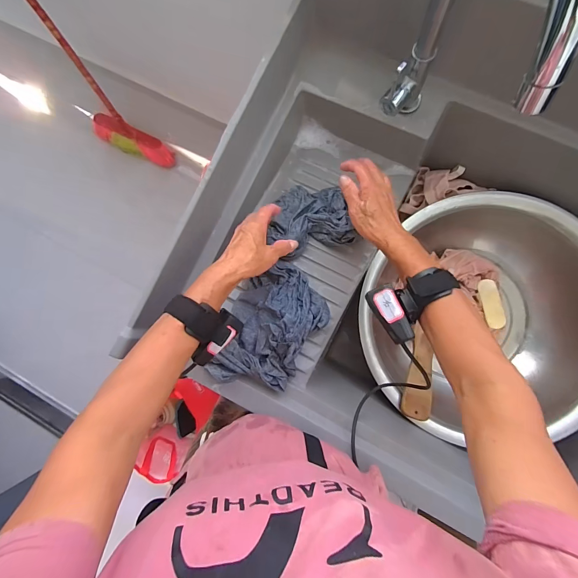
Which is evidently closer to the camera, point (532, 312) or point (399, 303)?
point (399, 303)

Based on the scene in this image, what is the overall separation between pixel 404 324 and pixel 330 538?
21.6 cm

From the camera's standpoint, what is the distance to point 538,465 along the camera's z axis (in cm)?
22.3

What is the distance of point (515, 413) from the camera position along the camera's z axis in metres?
0.256

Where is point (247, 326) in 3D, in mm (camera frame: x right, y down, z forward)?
(-59, 54, 452)

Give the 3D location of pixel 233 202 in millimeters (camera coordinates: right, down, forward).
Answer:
(-86, -133, 485)

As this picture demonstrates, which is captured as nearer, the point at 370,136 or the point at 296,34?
the point at 296,34

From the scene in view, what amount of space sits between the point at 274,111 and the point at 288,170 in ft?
0.310

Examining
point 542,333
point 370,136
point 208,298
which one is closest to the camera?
point 208,298

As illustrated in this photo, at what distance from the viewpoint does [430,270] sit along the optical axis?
348 mm

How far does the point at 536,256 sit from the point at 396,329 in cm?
43.4

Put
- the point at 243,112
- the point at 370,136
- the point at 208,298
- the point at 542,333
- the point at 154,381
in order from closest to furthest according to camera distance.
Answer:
1. the point at 154,381
2. the point at 208,298
3. the point at 243,112
4. the point at 370,136
5. the point at 542,333

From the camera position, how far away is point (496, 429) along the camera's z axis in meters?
0.253

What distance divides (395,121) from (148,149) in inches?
40.61

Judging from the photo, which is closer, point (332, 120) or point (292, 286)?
point (292, 286)

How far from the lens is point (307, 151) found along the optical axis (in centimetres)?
54.9

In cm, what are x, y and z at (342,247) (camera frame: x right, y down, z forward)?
(8.5, -6.6, 50.7)

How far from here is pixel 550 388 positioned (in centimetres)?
57.6

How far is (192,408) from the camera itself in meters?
0.901

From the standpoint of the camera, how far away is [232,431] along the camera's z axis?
0.419 m

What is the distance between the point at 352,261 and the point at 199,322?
0.273 m

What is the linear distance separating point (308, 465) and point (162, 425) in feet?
3.038

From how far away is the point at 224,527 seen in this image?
0.766ft
